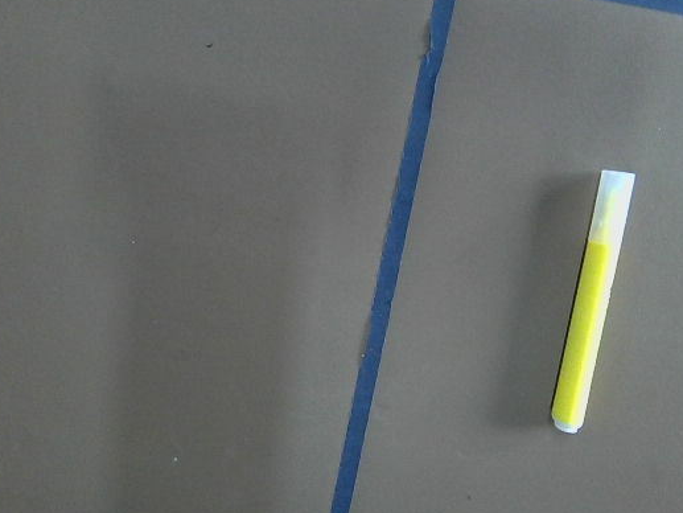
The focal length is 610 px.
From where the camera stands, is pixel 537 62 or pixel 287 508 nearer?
pixel 537 62

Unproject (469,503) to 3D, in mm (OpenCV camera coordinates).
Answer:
(69, 132, 329)

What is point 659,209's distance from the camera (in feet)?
0.977

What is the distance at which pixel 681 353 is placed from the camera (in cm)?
30.8

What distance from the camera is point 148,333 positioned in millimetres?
329

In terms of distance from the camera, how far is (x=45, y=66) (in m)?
0.312

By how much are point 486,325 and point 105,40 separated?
0.241m

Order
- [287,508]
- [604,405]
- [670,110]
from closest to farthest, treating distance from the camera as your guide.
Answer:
[670,110] < [604,405] < [287,508]

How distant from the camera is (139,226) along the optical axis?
320 mm

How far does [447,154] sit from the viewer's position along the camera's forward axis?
0.302 metres

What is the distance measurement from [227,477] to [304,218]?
0.148 metres

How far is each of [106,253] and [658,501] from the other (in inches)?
12.57

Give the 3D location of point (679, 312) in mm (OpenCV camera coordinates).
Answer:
(171, 29, 305)

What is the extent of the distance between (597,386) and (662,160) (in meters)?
0.119

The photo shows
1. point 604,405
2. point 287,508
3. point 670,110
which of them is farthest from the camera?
point 287,508

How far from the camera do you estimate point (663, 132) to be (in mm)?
292

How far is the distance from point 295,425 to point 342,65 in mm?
189

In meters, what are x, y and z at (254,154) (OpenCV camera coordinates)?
(-0.044, -0.052, 0.310)

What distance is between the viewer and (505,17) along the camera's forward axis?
0.951 ft

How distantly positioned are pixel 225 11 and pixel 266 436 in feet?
0.724

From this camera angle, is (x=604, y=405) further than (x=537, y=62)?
Yes

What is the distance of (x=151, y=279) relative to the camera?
1.063 feet
